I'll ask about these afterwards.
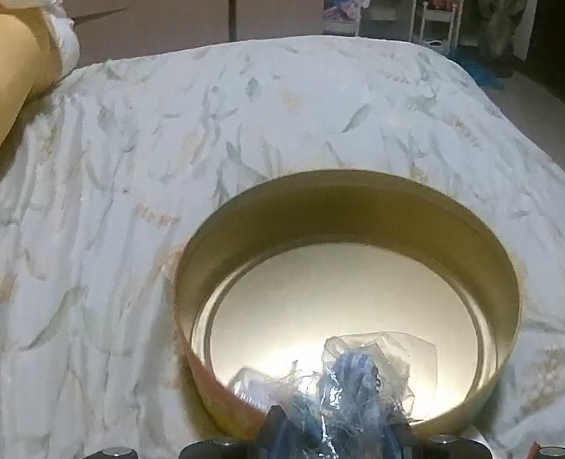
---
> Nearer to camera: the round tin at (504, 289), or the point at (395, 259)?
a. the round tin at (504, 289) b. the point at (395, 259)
a.
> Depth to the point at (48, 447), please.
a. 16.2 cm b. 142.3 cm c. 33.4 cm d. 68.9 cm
c.
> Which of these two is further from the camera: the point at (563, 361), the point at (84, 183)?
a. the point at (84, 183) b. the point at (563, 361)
a.
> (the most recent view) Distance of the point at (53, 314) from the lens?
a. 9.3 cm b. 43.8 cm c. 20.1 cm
b.
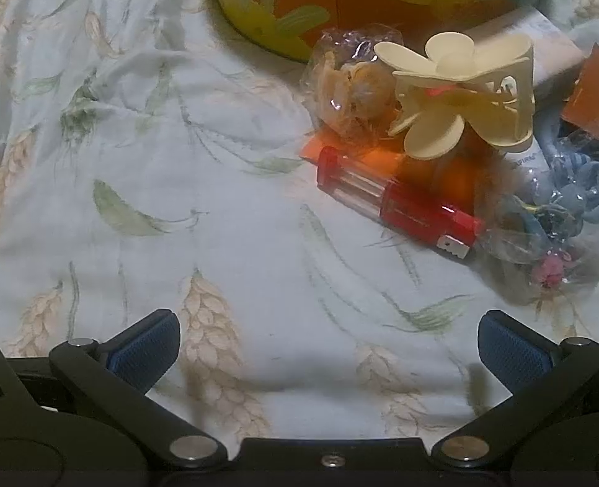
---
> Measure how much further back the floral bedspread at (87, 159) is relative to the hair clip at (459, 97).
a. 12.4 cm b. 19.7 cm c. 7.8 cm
c.
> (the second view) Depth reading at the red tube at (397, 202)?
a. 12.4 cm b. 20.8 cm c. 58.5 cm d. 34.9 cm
b.
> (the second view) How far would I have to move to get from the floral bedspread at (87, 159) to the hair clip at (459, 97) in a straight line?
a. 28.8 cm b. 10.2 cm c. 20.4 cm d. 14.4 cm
c.
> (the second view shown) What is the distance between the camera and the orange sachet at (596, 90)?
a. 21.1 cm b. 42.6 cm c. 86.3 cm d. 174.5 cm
a.
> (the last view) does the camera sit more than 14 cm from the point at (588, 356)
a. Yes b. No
b.
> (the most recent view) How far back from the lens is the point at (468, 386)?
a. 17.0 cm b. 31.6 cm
a.
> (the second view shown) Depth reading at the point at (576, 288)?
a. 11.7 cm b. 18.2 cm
b.
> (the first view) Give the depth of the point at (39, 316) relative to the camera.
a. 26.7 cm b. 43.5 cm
b.
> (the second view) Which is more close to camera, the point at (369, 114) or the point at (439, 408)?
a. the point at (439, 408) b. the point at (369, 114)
a.
